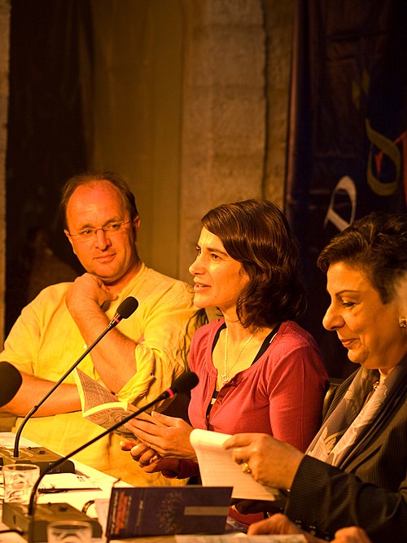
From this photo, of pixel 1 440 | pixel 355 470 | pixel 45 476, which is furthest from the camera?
pixel 1 440

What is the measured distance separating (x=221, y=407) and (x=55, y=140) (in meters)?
6.18

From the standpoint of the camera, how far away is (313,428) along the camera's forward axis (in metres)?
5.44

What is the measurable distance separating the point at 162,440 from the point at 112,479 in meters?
0.21

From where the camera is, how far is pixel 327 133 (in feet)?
29.0

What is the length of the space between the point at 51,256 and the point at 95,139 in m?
0.99

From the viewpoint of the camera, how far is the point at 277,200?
33.9ft

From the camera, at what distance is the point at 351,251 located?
4569 millimetres

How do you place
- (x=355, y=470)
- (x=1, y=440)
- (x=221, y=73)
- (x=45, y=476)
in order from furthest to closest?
(x=221, y=73) > (x=1, y=440) > (x=45, y=476) > (x=355, y=470)

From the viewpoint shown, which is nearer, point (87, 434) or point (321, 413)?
point (321, 413)

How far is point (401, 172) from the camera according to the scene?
8521mm

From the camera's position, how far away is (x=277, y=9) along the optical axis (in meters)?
10.4

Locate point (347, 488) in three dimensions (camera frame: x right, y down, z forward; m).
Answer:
(0.34, 0.51, 3.99)

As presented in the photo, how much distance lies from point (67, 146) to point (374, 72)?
3.71 meters

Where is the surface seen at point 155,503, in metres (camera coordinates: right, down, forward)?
(-0.10, 0.50, 3.70)

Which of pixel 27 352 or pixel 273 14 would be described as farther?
pixel 273 14

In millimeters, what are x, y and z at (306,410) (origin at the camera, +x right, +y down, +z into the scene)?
(326, 441, 5424)

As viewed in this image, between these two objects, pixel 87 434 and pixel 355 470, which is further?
pixel 87 434

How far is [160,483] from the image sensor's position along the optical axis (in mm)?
6671

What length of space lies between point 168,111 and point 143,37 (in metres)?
0.71

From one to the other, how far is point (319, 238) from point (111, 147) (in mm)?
3379

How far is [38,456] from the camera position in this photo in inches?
210

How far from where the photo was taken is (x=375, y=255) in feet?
14.7
